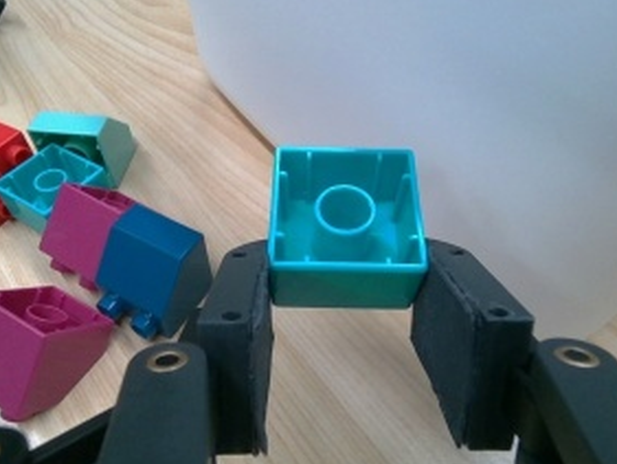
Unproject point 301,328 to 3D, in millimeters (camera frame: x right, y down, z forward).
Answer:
(-3, 37, 180)

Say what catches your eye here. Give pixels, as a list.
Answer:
- teal block (345,225)

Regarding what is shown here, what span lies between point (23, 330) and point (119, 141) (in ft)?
0.35

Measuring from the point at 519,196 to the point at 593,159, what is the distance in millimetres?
22

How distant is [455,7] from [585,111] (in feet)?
0.12

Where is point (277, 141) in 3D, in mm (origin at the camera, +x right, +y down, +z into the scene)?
(-14, -42, 225)

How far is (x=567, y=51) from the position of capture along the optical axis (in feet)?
0.30

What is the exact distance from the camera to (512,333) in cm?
7.1

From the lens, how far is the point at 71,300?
0.17m

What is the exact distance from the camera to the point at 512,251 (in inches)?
5.23

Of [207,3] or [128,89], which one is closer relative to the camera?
[207,3]

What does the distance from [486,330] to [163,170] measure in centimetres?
19.3

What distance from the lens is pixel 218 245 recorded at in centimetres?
20.4

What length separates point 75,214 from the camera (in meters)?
0.18

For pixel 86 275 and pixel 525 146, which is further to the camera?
pixel 86 275

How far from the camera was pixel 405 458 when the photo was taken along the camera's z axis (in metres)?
0.15

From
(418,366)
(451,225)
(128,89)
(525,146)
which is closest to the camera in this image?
(525,146)

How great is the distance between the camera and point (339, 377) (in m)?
0.17
